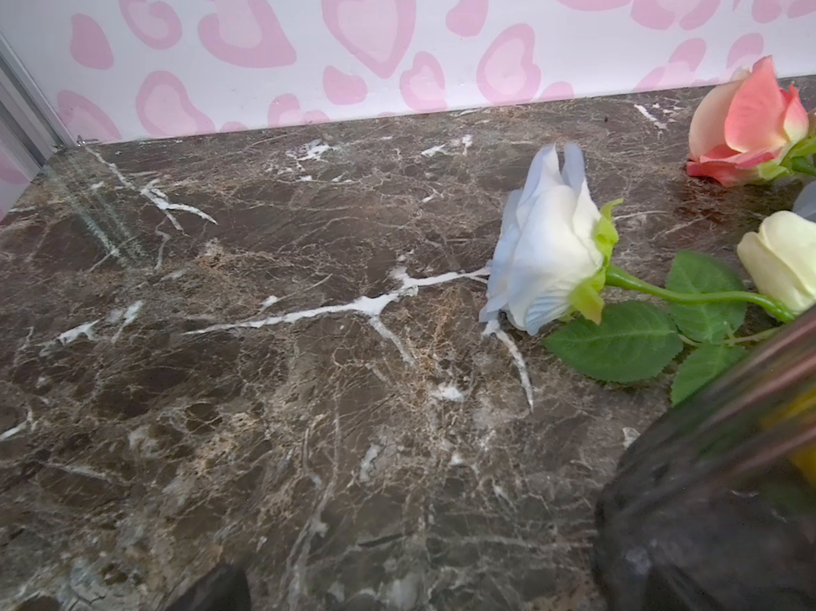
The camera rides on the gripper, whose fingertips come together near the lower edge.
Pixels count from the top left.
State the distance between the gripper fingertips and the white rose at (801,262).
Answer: about 18.8 cm
